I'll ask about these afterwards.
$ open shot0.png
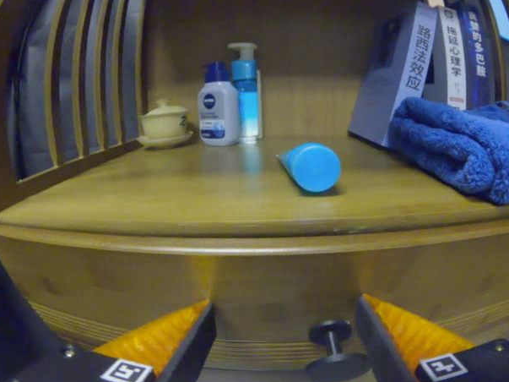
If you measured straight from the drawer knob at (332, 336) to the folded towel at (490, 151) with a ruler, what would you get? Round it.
Approx. 16 centimeters.
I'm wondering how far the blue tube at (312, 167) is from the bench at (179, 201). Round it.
Approx. 9 centimeters.
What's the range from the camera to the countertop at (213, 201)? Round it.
Approx. 17 centimeters.
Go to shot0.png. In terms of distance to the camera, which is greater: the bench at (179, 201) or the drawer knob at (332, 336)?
The bench.
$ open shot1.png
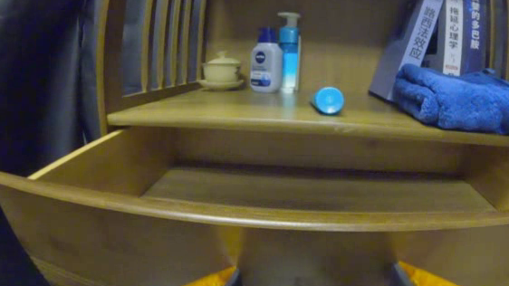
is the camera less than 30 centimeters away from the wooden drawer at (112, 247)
Yes.
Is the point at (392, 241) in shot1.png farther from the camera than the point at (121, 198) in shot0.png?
No.
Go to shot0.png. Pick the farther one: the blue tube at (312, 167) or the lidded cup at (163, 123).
The lidded cup.
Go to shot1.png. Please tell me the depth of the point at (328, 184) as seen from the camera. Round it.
Approx. 42 centimeters.
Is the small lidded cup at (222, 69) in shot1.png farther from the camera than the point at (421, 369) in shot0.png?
Yes.
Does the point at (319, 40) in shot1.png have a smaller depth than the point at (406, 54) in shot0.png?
No.
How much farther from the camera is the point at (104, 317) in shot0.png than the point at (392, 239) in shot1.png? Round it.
3 centimeters.
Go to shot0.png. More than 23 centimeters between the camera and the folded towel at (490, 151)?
No.
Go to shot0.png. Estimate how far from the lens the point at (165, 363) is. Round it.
Approx. 8 centimeters.
